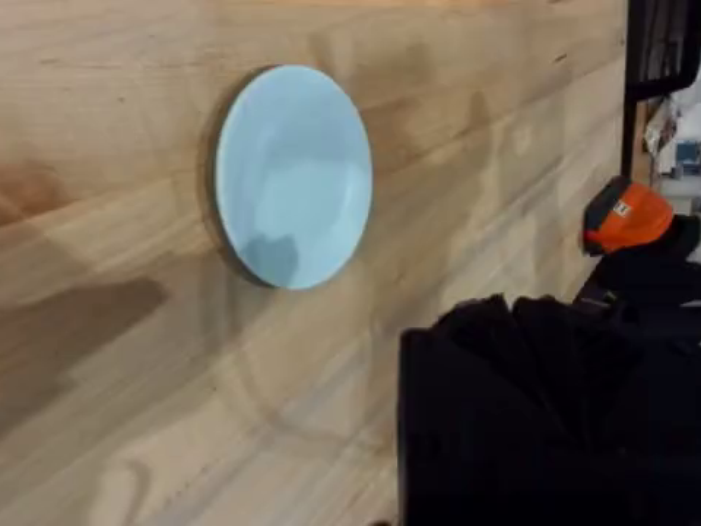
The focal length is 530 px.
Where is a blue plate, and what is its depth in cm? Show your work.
Location: (292, 155)
Opposite edges: (294, 66), (294, 288)
Apparent size = 288 - 66 = 222 px
Physical size ≈ 11.3 cm
Distance from the camera = focal length × physical size / apparent size = 530 × 11.3 / 222 = 27.0 cm
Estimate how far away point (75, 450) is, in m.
0.205
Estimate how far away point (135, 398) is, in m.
0.223
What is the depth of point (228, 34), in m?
0.240
